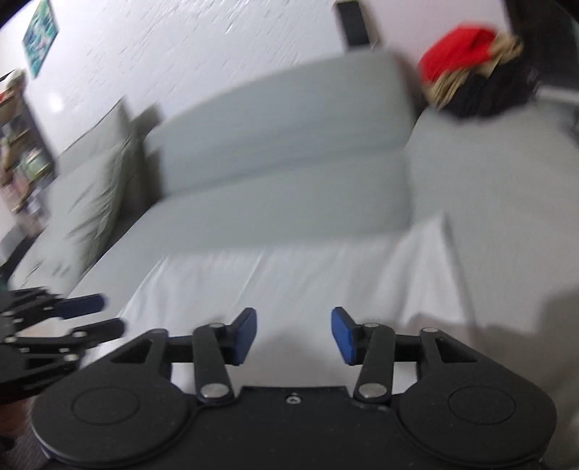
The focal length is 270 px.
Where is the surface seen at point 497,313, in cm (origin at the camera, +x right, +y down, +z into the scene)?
(16.3, 5.0, 16.8)

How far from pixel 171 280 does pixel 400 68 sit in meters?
0.64

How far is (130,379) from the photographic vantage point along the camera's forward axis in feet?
0.17

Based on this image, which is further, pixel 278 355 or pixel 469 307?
pixel 278 355

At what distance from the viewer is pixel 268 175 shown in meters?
0.63

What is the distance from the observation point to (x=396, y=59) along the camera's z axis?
0.46 metres

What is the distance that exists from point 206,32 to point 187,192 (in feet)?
1.75

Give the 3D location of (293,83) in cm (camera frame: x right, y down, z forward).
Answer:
(-0.5, -40.9, 56.5)

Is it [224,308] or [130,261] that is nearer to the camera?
[224,308]

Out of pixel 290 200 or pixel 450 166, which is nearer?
pixel 450 166

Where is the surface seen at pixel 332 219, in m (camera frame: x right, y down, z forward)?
(0.056, -0.048, 0.399)

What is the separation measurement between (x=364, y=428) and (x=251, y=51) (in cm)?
86.3

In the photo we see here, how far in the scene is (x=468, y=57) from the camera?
0.32 metres

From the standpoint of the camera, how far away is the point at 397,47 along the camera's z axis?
0.51 meters

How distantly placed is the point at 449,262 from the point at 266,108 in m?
0.57

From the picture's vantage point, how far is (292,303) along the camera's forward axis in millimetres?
301

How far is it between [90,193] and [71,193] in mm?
160

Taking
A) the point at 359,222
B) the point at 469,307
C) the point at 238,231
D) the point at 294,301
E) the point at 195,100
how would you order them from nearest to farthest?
1. the point at 469,307
2. the point at 294,301
3. the point at 359,222
4. the point at 238,231
5. the point at 195,100

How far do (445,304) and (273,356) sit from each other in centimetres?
17.3

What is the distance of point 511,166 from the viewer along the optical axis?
248mm

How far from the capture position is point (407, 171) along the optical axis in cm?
44.0

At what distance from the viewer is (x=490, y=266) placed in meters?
0.20

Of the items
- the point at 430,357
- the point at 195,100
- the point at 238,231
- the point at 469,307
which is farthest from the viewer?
the point at 195,100
